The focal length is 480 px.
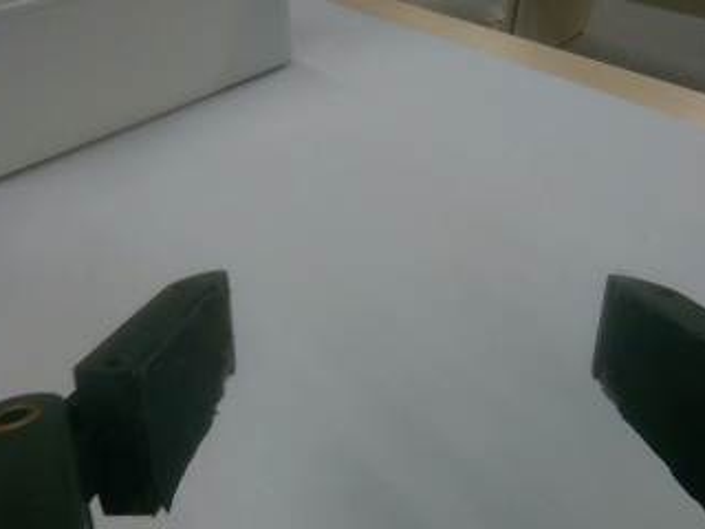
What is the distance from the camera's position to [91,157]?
0.330 metres

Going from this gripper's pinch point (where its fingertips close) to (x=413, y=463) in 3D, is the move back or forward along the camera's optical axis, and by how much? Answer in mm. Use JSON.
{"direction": "forward", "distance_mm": 66}

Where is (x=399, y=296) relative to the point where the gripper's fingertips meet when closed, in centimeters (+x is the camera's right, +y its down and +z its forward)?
(1.0, 0.9, 12.2)

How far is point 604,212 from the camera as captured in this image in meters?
0.266

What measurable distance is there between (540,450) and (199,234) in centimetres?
20.3

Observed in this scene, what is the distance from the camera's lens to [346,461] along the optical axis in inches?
7.09

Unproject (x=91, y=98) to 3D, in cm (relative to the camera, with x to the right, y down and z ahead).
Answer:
(-17.2, -11.0, 32.1)

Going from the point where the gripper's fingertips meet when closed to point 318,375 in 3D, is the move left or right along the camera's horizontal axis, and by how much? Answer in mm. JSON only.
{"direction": "left", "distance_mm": 27}

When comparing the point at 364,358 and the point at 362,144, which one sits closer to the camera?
the point at 364,358

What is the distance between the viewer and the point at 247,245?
264 millimetres

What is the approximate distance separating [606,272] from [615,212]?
0.162 ft

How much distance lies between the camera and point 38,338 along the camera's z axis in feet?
0.754

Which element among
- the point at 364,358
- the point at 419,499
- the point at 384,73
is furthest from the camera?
the point at 384,73

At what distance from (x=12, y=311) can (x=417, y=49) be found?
36.2cm

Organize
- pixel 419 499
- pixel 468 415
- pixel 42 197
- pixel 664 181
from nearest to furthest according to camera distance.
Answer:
pixel 419 499
pixel 468 415
pixel 664 181
pixel 42 197

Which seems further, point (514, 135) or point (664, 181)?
point (514, 135)

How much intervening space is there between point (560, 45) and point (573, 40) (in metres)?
0.096

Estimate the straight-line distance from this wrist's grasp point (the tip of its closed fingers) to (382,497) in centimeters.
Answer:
9.7

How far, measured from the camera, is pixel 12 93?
0.292 metres

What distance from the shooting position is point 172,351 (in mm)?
72

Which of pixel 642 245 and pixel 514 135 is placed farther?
pixel 514 135

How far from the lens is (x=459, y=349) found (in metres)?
0.211

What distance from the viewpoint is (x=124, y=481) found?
6.7cm

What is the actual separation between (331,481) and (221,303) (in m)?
0.113

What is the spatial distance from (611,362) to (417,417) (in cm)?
11.1

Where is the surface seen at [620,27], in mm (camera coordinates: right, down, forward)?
(1202, -1063, 2089)

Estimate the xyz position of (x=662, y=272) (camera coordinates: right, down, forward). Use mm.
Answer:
(155, 4, 233)
